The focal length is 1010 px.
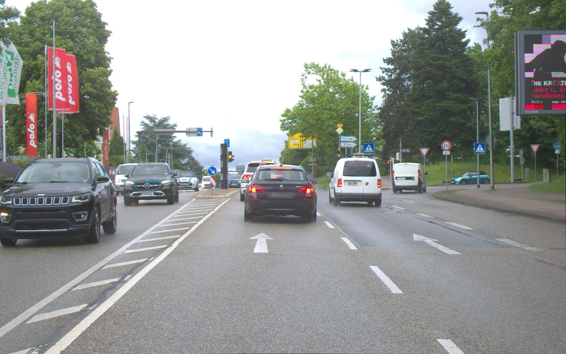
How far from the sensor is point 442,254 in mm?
17117

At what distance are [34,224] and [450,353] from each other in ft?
39.4

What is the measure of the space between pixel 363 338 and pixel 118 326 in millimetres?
2302

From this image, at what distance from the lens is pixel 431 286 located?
12564mm

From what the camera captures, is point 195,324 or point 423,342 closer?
point 423,342

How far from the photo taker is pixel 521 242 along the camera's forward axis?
66.0ft

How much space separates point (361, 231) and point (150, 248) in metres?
6.70

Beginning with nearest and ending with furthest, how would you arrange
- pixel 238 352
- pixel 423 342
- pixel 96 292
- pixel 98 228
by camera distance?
pixel 238 352 → pixel 423 342 → pixel 96 292 → pixel 98 228

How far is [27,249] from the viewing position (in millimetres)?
18413

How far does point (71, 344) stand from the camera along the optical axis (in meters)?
8.34

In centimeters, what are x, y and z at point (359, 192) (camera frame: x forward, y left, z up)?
(3647, -284, -67)

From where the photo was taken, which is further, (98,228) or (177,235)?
(177,235)

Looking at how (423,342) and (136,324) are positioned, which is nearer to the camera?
(423,342)

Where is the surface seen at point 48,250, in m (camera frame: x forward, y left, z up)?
(18.01, 4.14, -1.36)

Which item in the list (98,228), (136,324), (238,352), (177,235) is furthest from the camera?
(177,235)

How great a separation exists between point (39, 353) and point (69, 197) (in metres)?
11.2

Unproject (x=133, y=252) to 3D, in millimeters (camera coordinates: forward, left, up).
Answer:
(17212, 2514, -1337)

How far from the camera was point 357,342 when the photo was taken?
8.65 m

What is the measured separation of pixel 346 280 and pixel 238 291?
5.68ft

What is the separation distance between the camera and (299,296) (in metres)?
11.4

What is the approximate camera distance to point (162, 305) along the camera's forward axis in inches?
422

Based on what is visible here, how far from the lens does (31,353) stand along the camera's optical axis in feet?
26.2

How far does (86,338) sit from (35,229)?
10.7 metres
